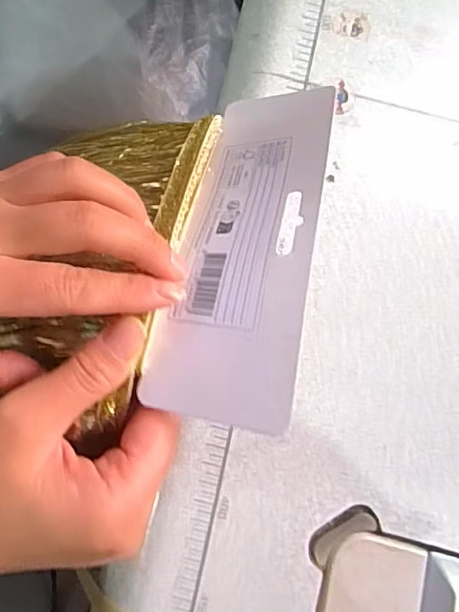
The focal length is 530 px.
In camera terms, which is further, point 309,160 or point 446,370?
point 446,370

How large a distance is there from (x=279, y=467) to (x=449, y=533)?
0.327 feet

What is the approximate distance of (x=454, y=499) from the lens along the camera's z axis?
0.364 meters

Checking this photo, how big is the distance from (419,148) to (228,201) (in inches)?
7.02

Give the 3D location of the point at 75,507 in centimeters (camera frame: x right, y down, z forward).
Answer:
(-5.2, 6.3, 17.8)

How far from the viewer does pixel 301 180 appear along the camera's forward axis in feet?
0.759

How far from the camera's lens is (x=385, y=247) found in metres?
0.356

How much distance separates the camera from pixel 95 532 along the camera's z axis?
17.9 cm

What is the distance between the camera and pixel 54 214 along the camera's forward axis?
0.180 meters

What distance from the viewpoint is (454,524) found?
36.4 cm

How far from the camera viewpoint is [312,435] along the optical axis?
343 mm

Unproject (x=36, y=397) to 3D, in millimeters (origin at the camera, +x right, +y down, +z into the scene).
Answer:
(-68, 31, 181)

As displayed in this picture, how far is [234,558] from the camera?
0.331m

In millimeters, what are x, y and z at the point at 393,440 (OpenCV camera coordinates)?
(86, 70, 355)

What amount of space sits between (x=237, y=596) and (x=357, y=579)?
0.223ft

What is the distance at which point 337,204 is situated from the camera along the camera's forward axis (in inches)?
13.69

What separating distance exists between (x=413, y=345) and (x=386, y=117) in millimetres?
141

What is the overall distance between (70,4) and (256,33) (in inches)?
12.11

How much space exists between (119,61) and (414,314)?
1.297ft
